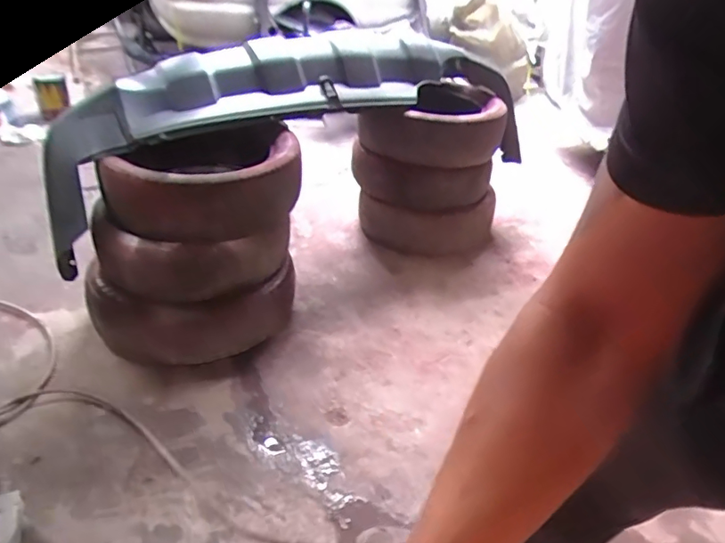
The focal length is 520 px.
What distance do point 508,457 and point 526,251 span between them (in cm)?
180.1

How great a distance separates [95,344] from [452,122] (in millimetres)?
1275

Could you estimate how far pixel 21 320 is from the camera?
1.511 metres

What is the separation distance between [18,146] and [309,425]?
1.986m

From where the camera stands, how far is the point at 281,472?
1.189 meters

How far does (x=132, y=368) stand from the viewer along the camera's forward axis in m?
1.411

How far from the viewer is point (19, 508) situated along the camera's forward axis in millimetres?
724

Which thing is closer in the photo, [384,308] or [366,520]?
[366,520]

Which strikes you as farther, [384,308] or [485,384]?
[384,308]

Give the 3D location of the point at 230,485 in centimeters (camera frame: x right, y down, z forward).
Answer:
(-29.2, 47.3, 114.4)

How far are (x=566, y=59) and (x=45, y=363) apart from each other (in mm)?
2362

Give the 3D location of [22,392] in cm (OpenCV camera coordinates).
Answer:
(-92.1, 32.7, 140.4)

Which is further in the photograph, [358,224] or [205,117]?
[358,224]

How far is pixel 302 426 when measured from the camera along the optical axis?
128.1 centimetres

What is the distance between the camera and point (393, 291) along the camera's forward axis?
1690mm

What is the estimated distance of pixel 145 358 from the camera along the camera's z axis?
1403 mm

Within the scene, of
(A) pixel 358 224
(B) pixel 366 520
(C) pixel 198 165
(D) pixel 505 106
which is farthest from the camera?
(A) pixel 358 224

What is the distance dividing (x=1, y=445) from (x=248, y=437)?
0.566 m

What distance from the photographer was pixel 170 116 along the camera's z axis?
1367 millimetres

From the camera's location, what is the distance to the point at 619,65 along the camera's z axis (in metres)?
2.039

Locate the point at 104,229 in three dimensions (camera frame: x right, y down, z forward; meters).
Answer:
(-0.668, -0.110, 1.342)

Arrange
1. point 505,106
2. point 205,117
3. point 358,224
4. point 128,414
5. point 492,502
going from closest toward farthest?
point 492,502 → point 128,414 → point 205,117 → point 505,106 → point 358,224

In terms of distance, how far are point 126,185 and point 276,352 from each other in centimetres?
59.5
